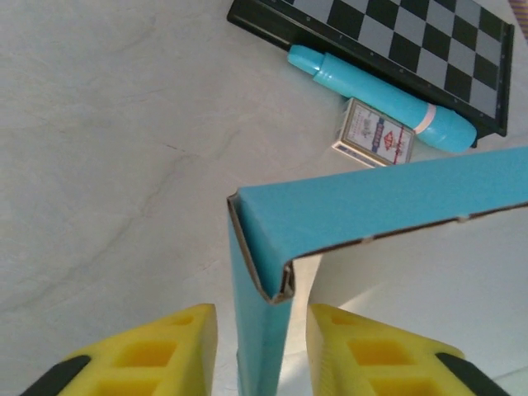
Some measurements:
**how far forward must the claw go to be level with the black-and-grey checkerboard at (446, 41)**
36.9 cm

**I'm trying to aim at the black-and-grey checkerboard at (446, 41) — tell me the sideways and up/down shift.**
23.0 cm right and 7.3 cm up

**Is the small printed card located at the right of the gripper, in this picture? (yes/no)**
Yes

